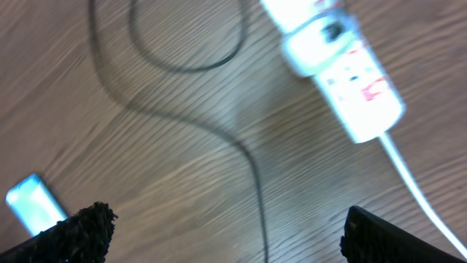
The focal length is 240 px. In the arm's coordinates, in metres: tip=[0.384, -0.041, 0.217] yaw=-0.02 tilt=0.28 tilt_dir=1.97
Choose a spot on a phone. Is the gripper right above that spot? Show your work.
Phone: pixel (31, 201)
Where the gripper would land: (251, 127)
Offset right in the image ≈ -0.345 m
Offset up in the image ≈ -0.127 m
Image right, in the arm's axes = (cos(yaw), sin(yaw)) = (cos(-0.02), sin(-0.02)) = (1.000, -0.020)
Image up, in the arm's axes = (-sin(yaw), cos(yaw)) = (0.020, 1.000)
Move = offset right · image right + offset up · image up = -0.345 · (1.000, -0.020) + (-0.127) · (0.020, 1.000) = (-0.348, -0.120) m
Target = tip + move = (0.384, -0.041) + (-0.348, -0.120) = (0.036, -0.161) m
Distance to move = √((-0.348)² + (-0.120)²) = 0.368 m
Lined up (within 0.02 m)? 0.368 ≥ 0.02, so no
